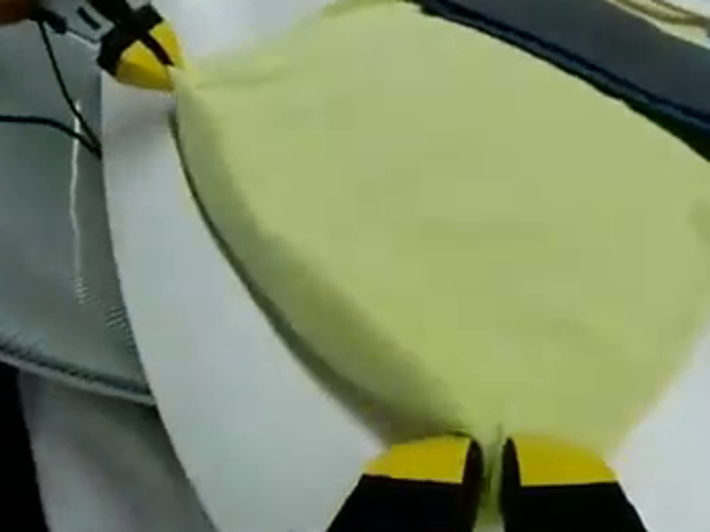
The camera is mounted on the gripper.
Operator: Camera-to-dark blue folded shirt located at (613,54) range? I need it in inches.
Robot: 9.0
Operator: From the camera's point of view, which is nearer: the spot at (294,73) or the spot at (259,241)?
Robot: spot at (259,241)
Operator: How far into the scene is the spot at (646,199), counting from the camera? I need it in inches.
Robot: 6.6
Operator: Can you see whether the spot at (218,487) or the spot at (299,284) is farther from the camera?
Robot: spot at (299,284)
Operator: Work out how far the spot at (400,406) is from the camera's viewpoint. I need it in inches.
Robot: 5.5
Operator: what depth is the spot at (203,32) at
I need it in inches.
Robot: 15.5
